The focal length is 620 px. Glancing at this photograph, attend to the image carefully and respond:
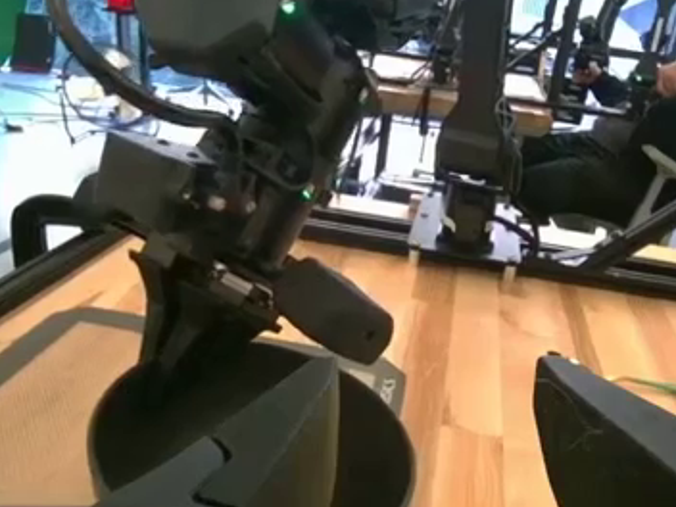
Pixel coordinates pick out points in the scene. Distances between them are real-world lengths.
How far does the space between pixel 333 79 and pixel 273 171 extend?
2.09 inches

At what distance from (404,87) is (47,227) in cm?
142.7

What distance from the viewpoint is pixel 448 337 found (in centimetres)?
54.6

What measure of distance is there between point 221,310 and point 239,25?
0.418 feet

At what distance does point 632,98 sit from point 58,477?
2.167 meters

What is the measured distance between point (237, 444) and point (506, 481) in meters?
0.353

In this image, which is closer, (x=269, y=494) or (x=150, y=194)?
(x=269, y=494)

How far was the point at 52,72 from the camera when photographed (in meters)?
4.933

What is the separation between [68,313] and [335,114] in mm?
336

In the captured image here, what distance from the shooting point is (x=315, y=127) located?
0.307 meters

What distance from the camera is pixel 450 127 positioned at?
0.631 metres

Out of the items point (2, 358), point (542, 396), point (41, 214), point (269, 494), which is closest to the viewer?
point (269, 494)

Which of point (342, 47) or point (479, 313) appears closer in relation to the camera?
point (342, 47)

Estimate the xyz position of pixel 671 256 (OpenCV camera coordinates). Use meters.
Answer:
(0.422, 0.003, 0.756)

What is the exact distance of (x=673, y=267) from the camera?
27.20 inches

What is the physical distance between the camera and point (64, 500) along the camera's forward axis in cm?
34.7

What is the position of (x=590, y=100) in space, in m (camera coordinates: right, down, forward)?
(0.942, -0.568, 2.270)

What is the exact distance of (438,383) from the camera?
480mm

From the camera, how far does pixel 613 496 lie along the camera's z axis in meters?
0.074

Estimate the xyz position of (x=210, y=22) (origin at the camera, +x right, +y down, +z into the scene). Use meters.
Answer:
(-0.049, -0.090, 0.251)

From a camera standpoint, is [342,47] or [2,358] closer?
[342,47]

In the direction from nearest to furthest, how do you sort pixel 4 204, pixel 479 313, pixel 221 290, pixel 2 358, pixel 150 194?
pixel 150 194 < pixel 221 290 < pixel 2 358 < pixel 479 313 < pixel 4 204

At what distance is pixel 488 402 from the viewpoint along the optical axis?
460 millimetres
